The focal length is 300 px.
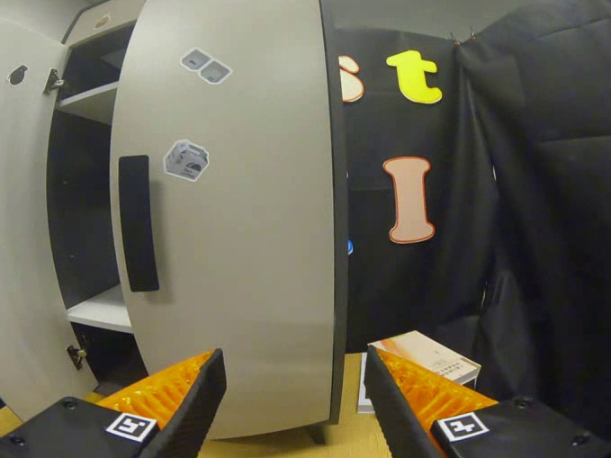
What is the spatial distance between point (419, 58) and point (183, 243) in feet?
3.710

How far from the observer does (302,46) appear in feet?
0.915

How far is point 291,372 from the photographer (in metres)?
0.316

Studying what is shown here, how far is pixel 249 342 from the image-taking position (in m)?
0.301

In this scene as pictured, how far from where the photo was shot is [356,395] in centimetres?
57.2

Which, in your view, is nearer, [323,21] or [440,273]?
[323,21]

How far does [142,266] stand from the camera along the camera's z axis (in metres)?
0.259

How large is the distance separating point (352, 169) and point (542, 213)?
58.5 centimetres

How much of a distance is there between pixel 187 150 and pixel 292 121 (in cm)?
11.4

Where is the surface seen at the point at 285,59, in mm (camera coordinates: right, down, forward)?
(-21, -219, 277)

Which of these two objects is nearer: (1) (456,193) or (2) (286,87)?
(2) (286,87)

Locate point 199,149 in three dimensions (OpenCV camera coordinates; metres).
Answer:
(-0.108, -0.092, 0.271)

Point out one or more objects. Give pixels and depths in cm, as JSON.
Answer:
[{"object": "cabinet", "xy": [232, 200], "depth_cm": 28.3}, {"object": "flat box", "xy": [426, 358], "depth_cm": 56.5}]

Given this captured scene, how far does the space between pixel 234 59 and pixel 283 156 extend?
0.474 ft

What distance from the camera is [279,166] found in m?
0.288

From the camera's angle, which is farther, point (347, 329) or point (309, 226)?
point (347, 329)

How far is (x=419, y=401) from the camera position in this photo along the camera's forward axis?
0.084 metres

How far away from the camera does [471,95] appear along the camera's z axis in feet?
2.763
